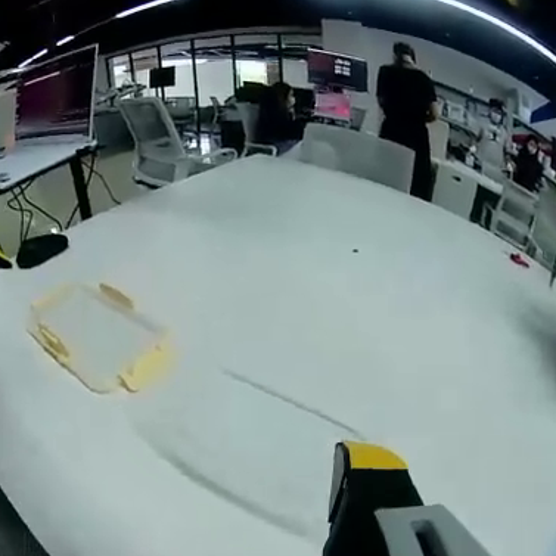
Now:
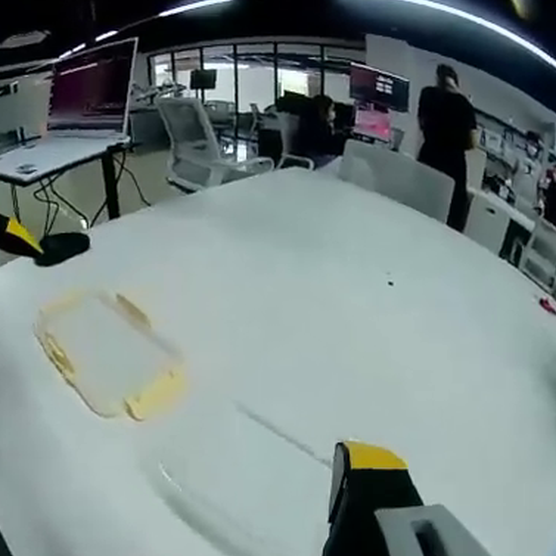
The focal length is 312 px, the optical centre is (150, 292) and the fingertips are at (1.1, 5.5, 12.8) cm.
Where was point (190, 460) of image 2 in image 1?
[186, 422]
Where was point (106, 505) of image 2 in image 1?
[113, 471]
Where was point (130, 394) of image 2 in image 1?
[123, 369]
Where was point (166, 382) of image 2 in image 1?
[155, 356]
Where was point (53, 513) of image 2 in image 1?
[63, 486]
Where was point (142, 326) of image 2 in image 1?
[126, 310]
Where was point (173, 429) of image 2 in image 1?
[166, 396]
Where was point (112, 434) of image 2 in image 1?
[110, 407]
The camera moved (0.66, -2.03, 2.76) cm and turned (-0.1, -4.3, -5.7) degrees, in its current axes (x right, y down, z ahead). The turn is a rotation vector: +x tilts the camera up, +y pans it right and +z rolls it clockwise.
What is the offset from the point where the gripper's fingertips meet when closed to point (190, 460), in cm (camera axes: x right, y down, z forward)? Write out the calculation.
In image 1: (186, 422)
Lens distortion: too large to triangulate
Depth by eye ≈ 22.7 cm
Right of the camera ≈ 3.3 cm
Down from the camera ≈ 13.7 cm
Offset = (right, down, depth) - fingertips = (3.3, 13.7, 22.7) - (1.1, 5.5, 12.8) = (2.2, 8.2, 9.9) cm
Between the fingers? no
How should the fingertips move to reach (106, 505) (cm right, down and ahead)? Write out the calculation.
In image 1: (113, 471)
Lens distortion: too large to triangulate
Depth by eye ≈ 19.9 cm
Right of the camera ≈ -3.4 cm
Down from the camera ≈ 16.4 cm
Offset = (right, down, depth) - fingertips = (-3.4, 16.4, 19.9) - (1.1, 5.5, 12.8) = (-4.5, 10.9, 7.1) cm
Between the fingers? no
